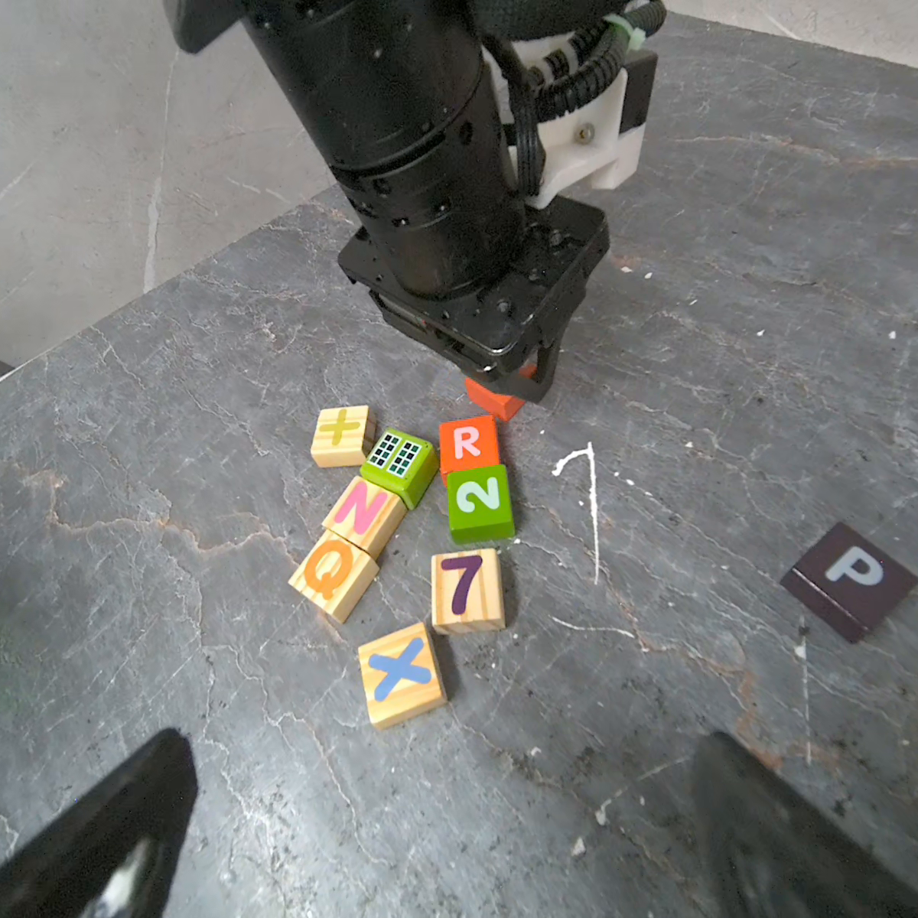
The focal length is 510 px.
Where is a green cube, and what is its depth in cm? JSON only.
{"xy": [479, 495], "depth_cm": 24.0}
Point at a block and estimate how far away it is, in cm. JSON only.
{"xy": [402, 686], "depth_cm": 20.4}
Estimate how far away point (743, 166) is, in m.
0.349
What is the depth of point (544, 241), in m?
0.195
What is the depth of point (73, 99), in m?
0.403
